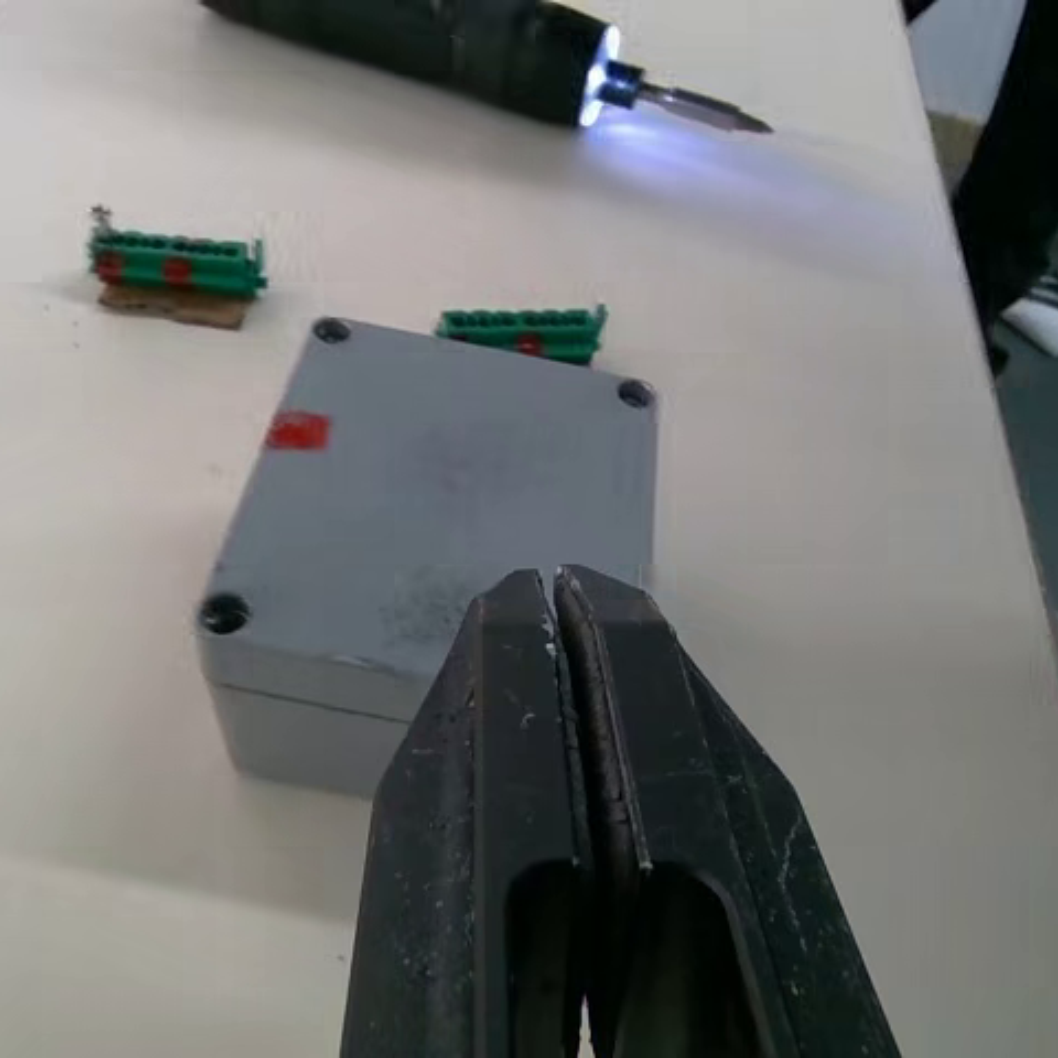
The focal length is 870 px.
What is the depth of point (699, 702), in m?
0.068
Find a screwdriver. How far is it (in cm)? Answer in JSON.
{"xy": [532, 56], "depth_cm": 27.7}
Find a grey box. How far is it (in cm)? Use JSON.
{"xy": [428, 468], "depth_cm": 14.3}
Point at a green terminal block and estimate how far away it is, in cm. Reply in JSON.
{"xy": [124, 258], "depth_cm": 22.1}
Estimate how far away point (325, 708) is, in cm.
13.1
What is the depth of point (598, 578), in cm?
9.0
